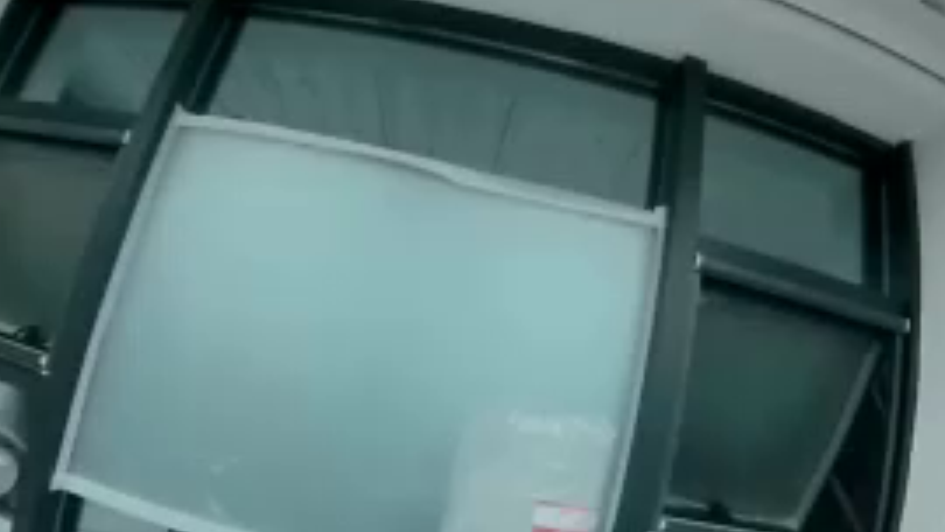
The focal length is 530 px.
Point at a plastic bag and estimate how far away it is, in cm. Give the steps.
Location: (526, 505)
Edges: (453, 483), (600, 516)
Size in pixels = √((600 − 453)² + (516 − 483)²) = 151 px
True size ≈ 26.3 cm
Distance = focal length × true size ÷ size in pixels = 530 × 26.3 ÷ 151 = 92.3 cm
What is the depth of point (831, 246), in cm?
161.3
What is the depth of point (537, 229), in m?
1.538
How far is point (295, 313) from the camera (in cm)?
149.7
